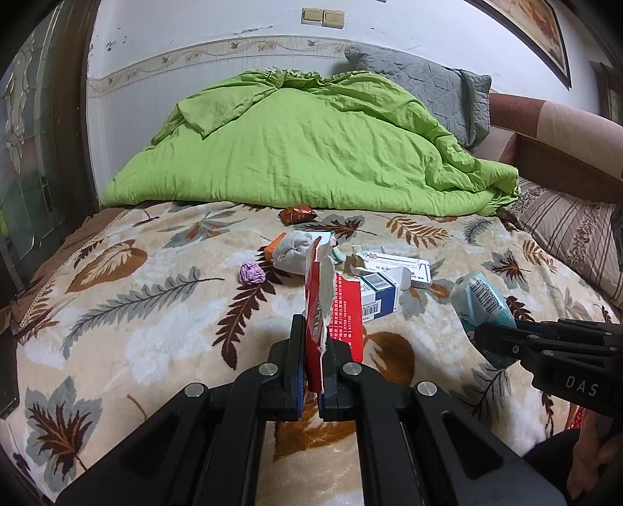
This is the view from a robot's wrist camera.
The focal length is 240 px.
Input: Tell me the distance from the viewpoint to the spot at <261, 237>.
a: 0.396 metres b: 0.683 metres
Output: a
Input: Give the depth of the spot at <243, 142> relative to the camera.
a: 0.520 metres b: 1.057 metres c: 0.256 metres d: 0.126 metres
Output: a
Input: Measured from the camera, is the spot at <278, 435> farther than the spot at <256, 137>?
a: No b: Yes
Output: a
Input: Distance of the spot at <243, 142> relative to the spot at <121, 378>?
a: 0.203 metres b: 0.332 metres c: 0.542 metres
Output: c
